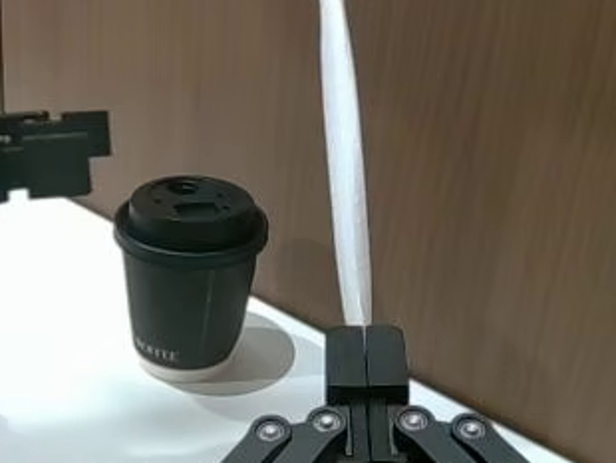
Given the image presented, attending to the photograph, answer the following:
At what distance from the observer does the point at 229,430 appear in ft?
1.444

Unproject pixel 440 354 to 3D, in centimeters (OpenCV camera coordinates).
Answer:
(8.1, 7.5, 48.6)

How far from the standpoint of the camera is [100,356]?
1.594ft

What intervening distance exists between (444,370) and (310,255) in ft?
0.373

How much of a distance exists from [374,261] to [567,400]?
138 millimetres

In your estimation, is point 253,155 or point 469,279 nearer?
point 469,279

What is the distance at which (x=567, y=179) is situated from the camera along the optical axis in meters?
0.399

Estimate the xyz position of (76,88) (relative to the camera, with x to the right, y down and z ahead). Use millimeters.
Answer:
(-186, -116, 624)

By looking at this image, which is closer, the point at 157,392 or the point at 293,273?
the point at 157,392

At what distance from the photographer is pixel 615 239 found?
394mm

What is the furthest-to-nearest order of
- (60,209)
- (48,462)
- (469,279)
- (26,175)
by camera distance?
(60,209) > (469,279) > (48,462) > (26,175)

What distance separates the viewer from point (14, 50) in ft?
2.167

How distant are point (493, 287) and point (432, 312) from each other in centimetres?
4.7

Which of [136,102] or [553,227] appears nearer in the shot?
[553,227]

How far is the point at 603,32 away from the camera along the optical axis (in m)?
0.363

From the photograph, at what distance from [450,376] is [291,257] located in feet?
0.432

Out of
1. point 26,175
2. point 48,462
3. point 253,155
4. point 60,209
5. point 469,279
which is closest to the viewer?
point 26,175

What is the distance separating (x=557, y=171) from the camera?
0.401m

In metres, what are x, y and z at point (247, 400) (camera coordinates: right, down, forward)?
(-0.035, 0.098, 0.465)

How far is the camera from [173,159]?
57.9cm

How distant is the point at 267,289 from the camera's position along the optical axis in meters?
0.560

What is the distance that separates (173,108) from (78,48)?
0.111m

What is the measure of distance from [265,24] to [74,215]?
25.8cm
